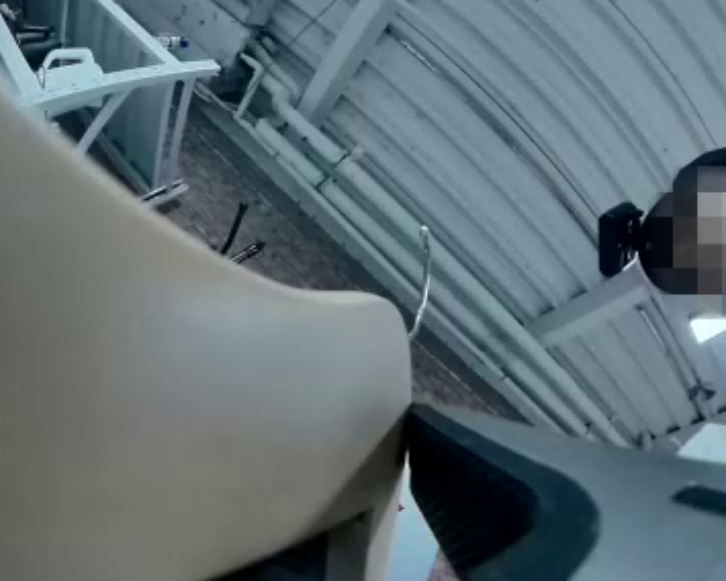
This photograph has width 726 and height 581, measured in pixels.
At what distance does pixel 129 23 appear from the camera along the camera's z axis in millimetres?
660

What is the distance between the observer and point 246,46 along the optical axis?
1305 mm

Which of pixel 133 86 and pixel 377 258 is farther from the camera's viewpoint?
pixel 377 258

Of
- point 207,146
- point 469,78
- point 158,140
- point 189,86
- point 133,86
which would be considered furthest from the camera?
point 207,146

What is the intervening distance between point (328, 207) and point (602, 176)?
1384mm

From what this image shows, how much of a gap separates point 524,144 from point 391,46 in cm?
84.2

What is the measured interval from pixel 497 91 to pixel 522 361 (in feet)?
4.753

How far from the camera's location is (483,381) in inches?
73.00

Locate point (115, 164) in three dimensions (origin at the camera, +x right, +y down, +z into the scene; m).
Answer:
(-1.146, -0.545, 1.127)

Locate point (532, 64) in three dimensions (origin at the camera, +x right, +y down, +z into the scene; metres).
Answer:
(0.770, -1.003, 1.056)

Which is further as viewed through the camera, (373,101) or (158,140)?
(373,101)

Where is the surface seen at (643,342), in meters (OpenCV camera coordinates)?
(1.772, 0.385, 1.562)

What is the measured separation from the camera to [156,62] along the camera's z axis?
2.266ft

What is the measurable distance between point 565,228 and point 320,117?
1.503 m

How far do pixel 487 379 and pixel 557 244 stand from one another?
0.918 meters

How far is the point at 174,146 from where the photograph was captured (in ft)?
3.204

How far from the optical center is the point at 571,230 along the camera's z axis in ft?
4.681

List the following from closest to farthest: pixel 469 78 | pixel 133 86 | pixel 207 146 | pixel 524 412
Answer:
pixel 133 86 < pixel 469 78 < pixel 207 146 < pixel 524 412

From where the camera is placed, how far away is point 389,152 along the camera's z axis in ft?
5.347

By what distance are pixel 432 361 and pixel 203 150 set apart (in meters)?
1.719

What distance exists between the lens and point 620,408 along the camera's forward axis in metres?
1.904

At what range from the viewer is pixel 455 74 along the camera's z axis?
123.0 cm

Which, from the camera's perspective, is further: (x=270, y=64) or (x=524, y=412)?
(x=524, y=412)
